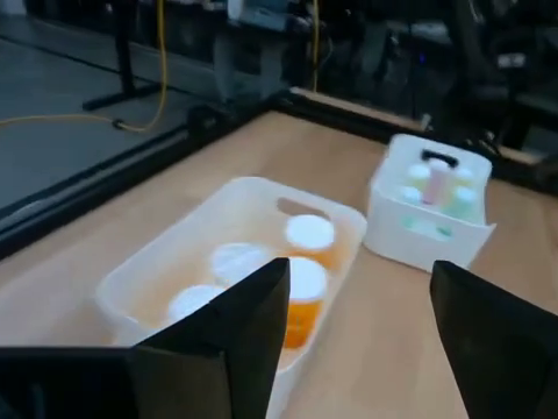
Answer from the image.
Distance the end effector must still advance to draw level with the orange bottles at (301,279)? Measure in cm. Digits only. 16.4
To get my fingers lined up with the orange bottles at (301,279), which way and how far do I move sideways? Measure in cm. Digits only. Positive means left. +3.1
